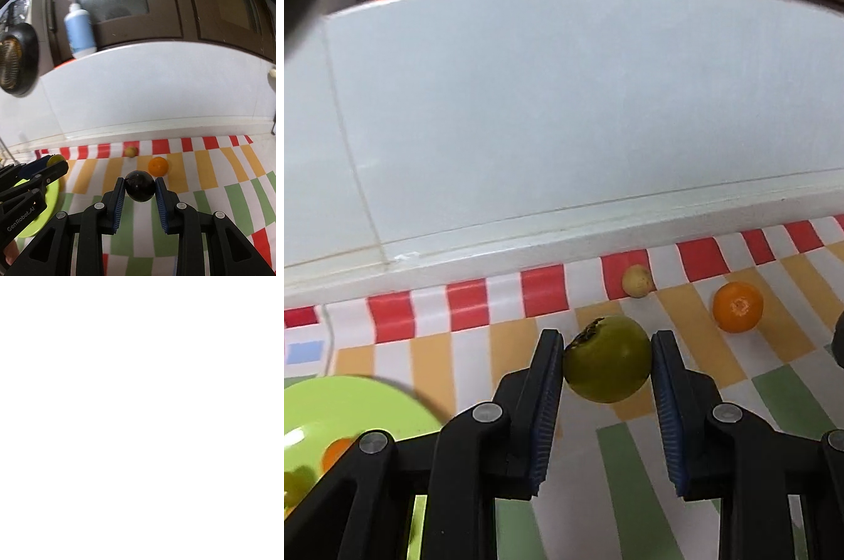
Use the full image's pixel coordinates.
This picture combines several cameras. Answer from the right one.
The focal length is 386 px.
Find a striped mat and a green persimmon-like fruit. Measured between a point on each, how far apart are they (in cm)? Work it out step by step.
Striped mat: at (787, 383), depth: about 25.3 cm
Green persimmon-like fruit: at (608, 368), depth: about 11.2 cm
Difference in the image plane: about 15.1 cm
Depth difference = 25.3 - 11.2 = 14.1 cm
Straight-line distance = sqrt(difference in the image plane^2 + depth difference^2) = sqrt(15.1^2 + 14.1^2) = 20.7 cm
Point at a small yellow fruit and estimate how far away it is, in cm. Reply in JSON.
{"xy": [638, 280], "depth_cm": 31.7}
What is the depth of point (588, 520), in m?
0.179
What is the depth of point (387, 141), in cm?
23.8
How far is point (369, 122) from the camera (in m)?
0.225
